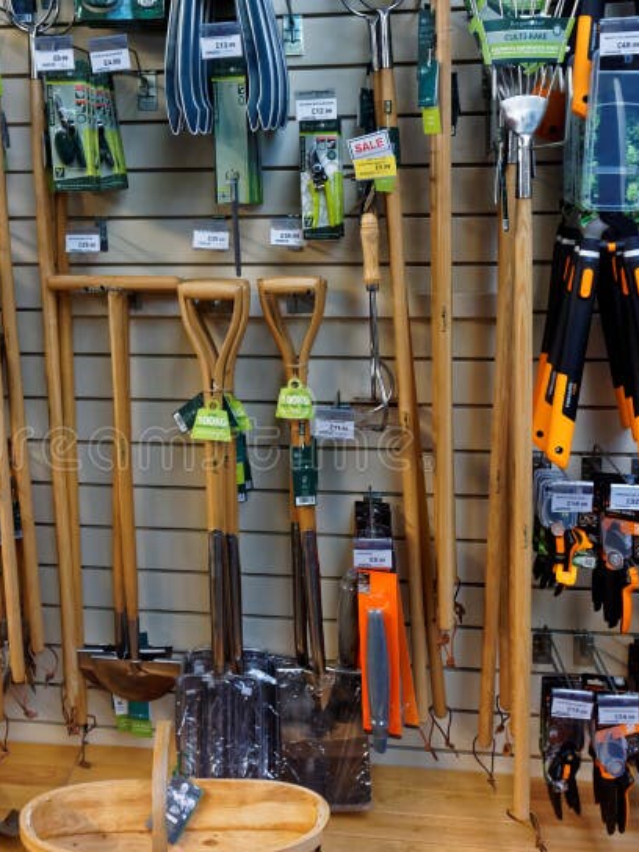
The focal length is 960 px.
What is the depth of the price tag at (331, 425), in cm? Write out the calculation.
Opposite edges: (311, 423), (355, 423)
Actual span ≈ 11.0 cm
Span in the image = 355 - 311 = 44 px
Depth = focal length × actual span / span in the image = 960 × 11.0 / 44 = 240.0 cm
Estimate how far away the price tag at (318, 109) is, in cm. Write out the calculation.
Opposite edges: (294, 110), (337, 108)
Actual span ≈ 10.4 cm
Span in the image = √((337 - 294)² + (110 - 108)²) = 43 px
Depth = focal length × actual span / span in the image = 960 × 10.4 / 43 = 232.2 cm
